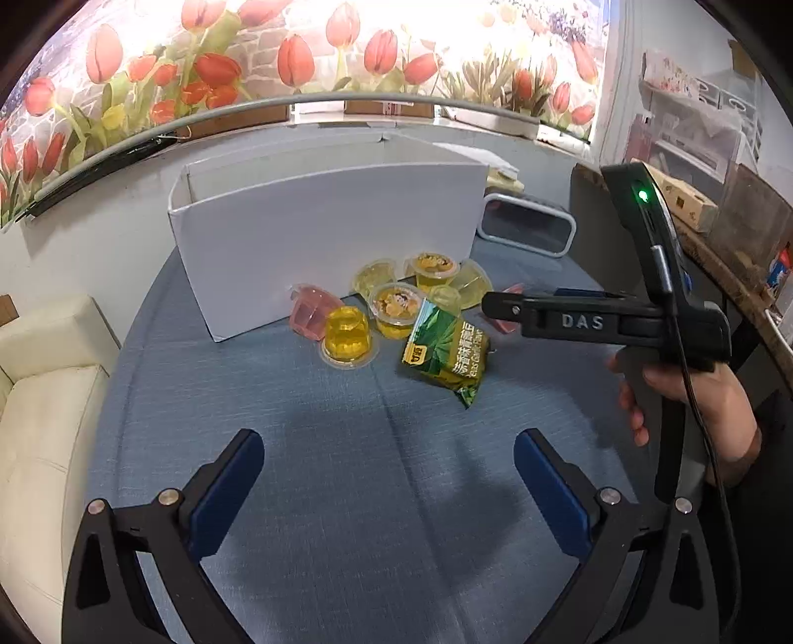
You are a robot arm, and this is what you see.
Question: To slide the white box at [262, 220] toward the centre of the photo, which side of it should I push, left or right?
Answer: Left.

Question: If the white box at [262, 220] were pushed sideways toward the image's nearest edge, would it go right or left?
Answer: Left.

